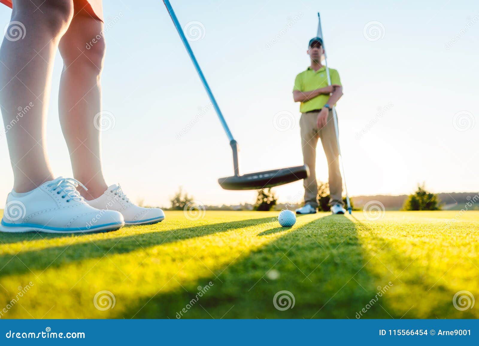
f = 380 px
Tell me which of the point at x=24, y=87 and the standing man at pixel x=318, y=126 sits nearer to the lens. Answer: the point at x=24, y=87
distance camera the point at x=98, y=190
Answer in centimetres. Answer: 169.9 centimetres
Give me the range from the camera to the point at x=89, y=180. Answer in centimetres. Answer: 167.8 centimetres
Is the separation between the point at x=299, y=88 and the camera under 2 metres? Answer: no
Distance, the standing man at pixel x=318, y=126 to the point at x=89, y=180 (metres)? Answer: 2.552 metres
